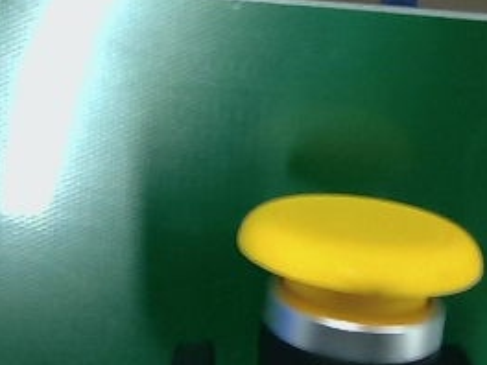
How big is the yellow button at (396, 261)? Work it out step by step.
Physical size ≈ 4.0 cm
Opposite edges: (243, 249), (482, 268)
Size in the image = √((482 − 243)² + (268 − 249)²) = 240 px
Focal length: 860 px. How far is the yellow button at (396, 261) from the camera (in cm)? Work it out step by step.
Distance = focal length × physical size ÷ size in the image = 860 × 4.0 ÷ 240 = 14.3 cm
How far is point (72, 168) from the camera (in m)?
0.172
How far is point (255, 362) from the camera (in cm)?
17.7
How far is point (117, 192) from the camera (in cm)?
17.2
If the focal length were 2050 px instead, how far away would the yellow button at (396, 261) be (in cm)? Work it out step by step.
Distance = focal length × physical size ÷ size in the image = 2050 × 4.0 ÷ 240 = 34.2 cm
